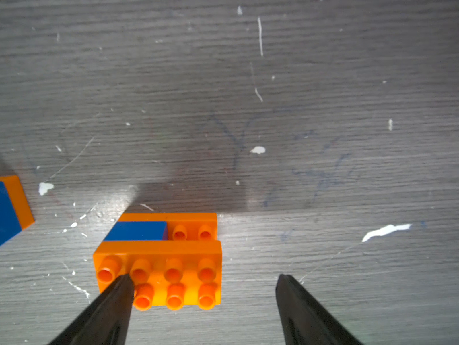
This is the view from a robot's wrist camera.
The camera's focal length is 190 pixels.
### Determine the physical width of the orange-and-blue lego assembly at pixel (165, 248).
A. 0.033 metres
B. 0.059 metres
B

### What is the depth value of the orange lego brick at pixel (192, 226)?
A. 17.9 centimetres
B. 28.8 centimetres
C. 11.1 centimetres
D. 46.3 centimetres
C

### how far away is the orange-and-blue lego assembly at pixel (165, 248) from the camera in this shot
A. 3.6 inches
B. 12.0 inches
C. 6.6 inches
A

